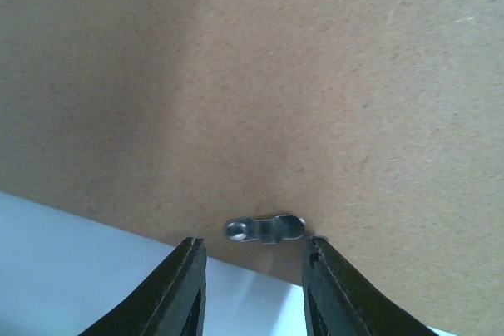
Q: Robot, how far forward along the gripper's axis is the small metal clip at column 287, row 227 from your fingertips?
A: Close to 0.006 metres.
